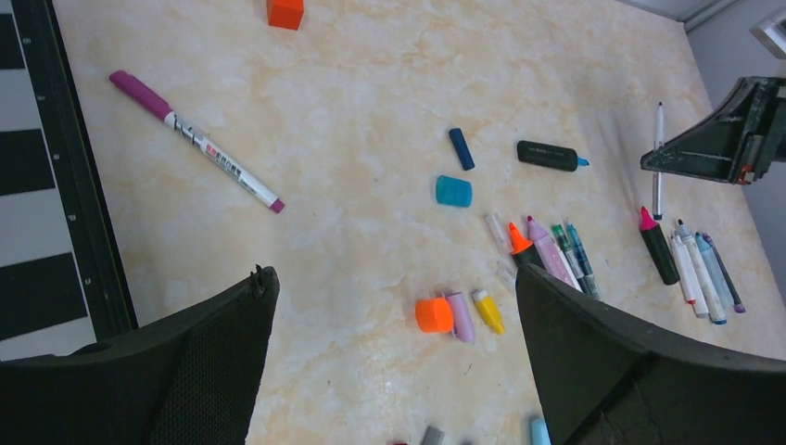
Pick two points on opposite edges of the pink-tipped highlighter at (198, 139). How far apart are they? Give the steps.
Physical span ≈ 14.3 cm
Endpoints: (114, 72), (283, 207)
Span in the image = √((283 − 114)² + (207 − 72)²) = 216 px
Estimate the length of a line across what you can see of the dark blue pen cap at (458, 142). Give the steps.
Physical span ≈ 4.3 cm
Endpoints: (453, 128), (470, 169)
Span in the image = √((470 − 453)² + (169 − 128)²) = 44 px
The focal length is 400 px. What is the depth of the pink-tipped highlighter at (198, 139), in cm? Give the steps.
Depth = focal length × physical span ÷ span in the image = 400 × 14.3 ÷ 216 = 26.5 cm
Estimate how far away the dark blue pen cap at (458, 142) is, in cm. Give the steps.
Depth = focal length × physical span ÷ span in the image = 400 × 4.3 ÷ 44 = 39.1 cm
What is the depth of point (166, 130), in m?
0.28
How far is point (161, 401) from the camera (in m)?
0.07
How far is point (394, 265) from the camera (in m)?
0.33
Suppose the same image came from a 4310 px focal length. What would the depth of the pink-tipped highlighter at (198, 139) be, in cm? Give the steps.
Depth = focal length × physical span ÷ span in the image = 4310 × 14.3 ÷ 216 = 285.3 cm
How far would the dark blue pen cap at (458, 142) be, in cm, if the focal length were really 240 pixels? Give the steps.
Depth = focal length × physical span ÷ span in the image = 240 × 4.3 ÷ 44 = 23.5 cm
